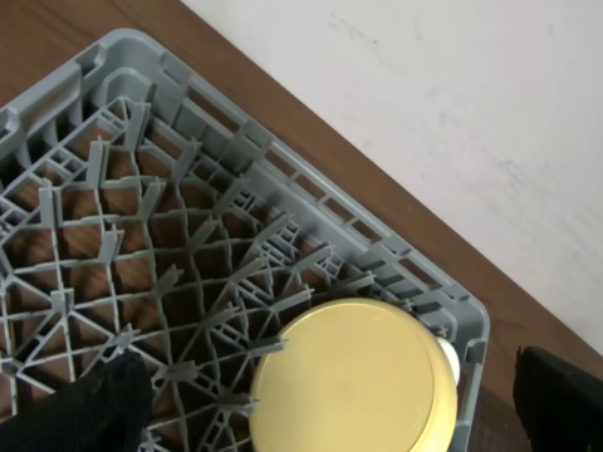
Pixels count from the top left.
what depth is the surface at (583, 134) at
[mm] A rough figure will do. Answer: approximately 440 millimeters
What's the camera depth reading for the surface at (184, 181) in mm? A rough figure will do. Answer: approximately 447 millimeters
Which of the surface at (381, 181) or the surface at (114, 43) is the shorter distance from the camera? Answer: the surface at (114, 43)
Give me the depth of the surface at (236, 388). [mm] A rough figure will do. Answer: approximately 393 millimeters
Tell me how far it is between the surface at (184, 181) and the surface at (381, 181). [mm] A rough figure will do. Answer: approximately 289 millimeters
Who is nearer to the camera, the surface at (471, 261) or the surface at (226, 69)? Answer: the surface at (226, 69)
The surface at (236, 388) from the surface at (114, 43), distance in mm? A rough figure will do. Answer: approximately 333 millimeters
